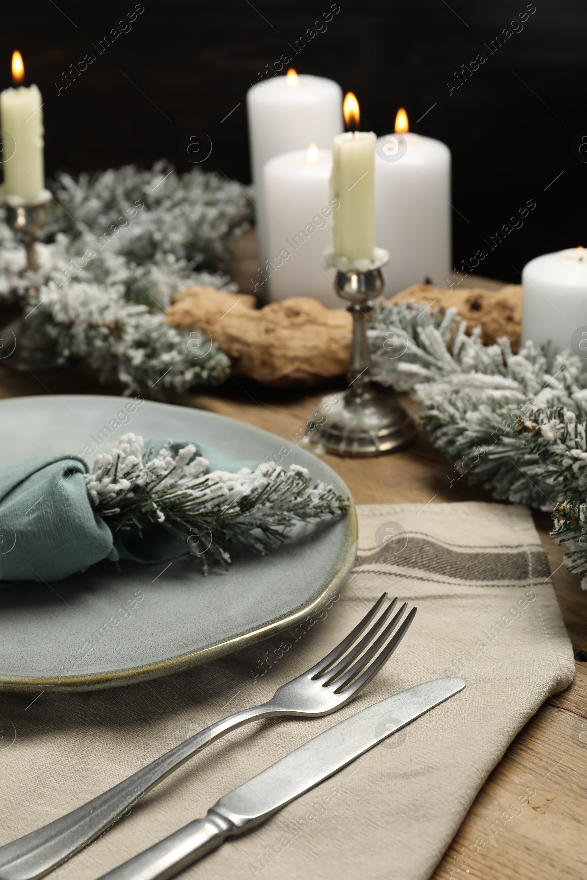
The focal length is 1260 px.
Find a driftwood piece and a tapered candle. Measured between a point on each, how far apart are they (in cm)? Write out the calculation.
Driftwood piece: pixel (320, 329), depth ≈ 92.5 cm
Tapered candle: pixel (354, 198), depth ≈ 80.2 cm
Gap across the image ≈ 7.5 cm
Depth gap = 92.5 - 80.2 = 12.3 cm
Straight-line distance = sqrt(gap across the image^2 + depth gap^2) = sqrt(7.5^2 + 12.3^2) = 14.4 cm
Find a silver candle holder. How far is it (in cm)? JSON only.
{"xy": [362, 399], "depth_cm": 87.0}
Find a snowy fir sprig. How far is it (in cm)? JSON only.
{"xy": [205, 499], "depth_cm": 68.4}
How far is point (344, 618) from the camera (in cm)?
68.7
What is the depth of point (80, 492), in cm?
66.9
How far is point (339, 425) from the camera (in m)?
0.861
